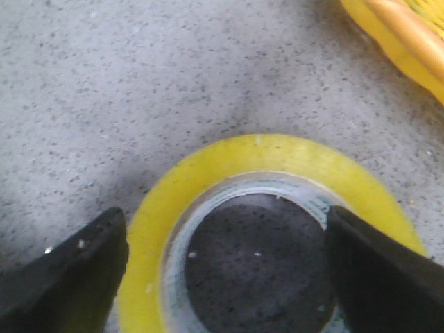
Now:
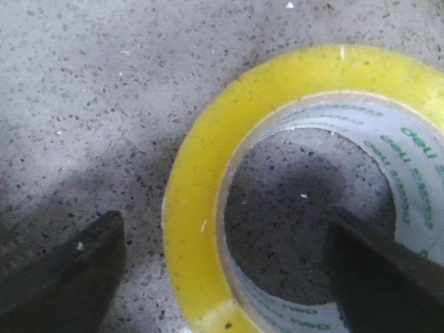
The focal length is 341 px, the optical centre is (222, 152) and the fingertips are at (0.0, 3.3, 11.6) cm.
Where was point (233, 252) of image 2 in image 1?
[197, 308]
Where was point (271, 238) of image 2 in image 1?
[230, 294]
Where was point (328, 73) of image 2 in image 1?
[248, 157]
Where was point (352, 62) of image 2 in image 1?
[266, 147]
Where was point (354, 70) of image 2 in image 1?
[267, 154]
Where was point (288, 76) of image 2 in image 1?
[217, 160]
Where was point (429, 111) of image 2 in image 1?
[330, 184]
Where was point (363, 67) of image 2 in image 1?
[275, 151]
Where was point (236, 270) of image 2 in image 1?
[195, 325]
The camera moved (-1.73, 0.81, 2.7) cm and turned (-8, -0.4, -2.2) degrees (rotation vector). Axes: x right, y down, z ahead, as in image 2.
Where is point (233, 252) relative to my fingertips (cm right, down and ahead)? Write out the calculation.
In image 1: (197, 308)
Lens distortion: small
Corrected for the turn = (197, 308) rotated by (8, 0.4, 2.2) degrees = (196, 253)
Shift in x = 196 - 233 = -37 px
Pixels from centre = 196 - 222 = -26 px
Depth = (focal length * move right - pixels from centre * move ahead) / shift = (341 * (-1.73) - (-26) * 2.7) / (-37) = (-589.93 - (-70.2)) / (-37) = -519.73 / (-37) = 14.0 cm
Right of the camera = (x - centre x) * depth / focal length = (233 - 222) * 14.0 / 341 = 0.5 cm
Down from the camera = (y - centre y) * depth / focal length = (252 - 152) * 14.0 / 341 = 4.1 cm
From the fingertips = (right, down, depth) - fingertips = (0.5, 4.1, 14.0) - (0.0, 3.3, 11.6) = (0.5, 0.8, 2.4) cm
If I closed now, would that point be between the fingertips? no
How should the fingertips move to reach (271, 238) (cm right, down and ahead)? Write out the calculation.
In image 1: (230, 294)
Lens distortion: small
Corrected for the turn = (230, 294) rotated by (8, 0.4, 2.2) degrees = (228, 241)
Shift in x = 228 - 271 = -43 px
Pixels from centre = 228 - 222 = 6 px
Depth = (focal length * move right - pixels from centre * move ahead) / shift = (341 * (-1.73) - 6 * 2.7) / (-43) = (-589.93 - 16.2) / (-43) = -606.13 / (-43) = 14.1 cm
Right of the camera = (x - centre x) * depth / focal length = (271 - 222) * 14.1 / 341 = 2.0 cm
Down from the camera = (y - centre y) * depth / focal length = (238 - 152) * 14.1 / 341 = 3.6 cm
From the fingertips = (right, down, depth) - fingertips = (2.0, 3.6, 14.1) - (0.0, 3.3, 11.6) = (2.0, 0.3, 2.5) cm
If I closed now, would that point be between the fingertips? no
